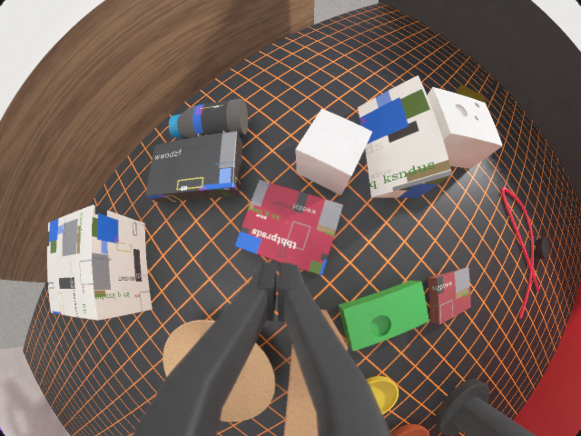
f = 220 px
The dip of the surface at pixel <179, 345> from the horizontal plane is 42°.
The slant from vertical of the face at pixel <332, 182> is 0°.
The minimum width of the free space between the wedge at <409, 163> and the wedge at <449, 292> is 0.094 meters.
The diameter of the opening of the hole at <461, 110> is 0.019 meters.
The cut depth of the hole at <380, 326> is 0.006 meters.
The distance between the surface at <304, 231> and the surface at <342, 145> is 0.087 meters.
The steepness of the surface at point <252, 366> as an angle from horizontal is 38°.
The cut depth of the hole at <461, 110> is 0.004 meters.
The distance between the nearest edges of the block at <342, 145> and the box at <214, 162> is 0.064 meters.
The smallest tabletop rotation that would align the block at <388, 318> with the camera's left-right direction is 14°.
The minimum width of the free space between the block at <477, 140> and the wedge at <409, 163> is 0.014 meters.
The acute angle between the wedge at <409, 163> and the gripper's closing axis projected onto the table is 89°.
